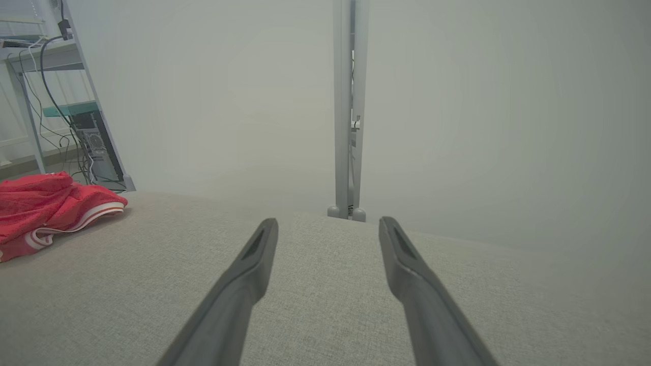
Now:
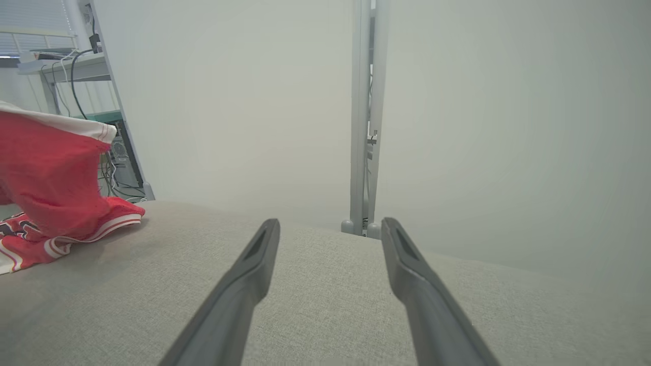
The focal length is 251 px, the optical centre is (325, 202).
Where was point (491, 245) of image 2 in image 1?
[470, 225]
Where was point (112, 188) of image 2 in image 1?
[91, 182]
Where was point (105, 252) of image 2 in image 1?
[87, 241]
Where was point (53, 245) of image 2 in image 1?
[34, 237]
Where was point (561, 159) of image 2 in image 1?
[535, 140]
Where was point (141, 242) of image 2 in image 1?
[124, 230]
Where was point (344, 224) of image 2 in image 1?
[330, 210]
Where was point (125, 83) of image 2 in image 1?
[99, 70]
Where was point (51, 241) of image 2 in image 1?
[32, 233]
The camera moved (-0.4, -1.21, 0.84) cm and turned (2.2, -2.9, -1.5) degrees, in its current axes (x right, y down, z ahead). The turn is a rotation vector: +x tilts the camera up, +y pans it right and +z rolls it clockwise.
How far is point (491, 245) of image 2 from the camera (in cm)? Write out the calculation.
Same point in image 1: (470, 225)
Lens distortion: small
Corrected for the turn = (470, 225) rotated by (-2.2, 2.9, 1.5) degrees = (487, 240)
Shift in y = 240 − 245 = -5 px, too small to triangulate
Estimated depth ≈ 60.4 cm
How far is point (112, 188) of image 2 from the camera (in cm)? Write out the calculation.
Same point in image 1: (91, 182)
Lens distortion: too large to triangulate
Estimated depth ≈ 163.4 cm
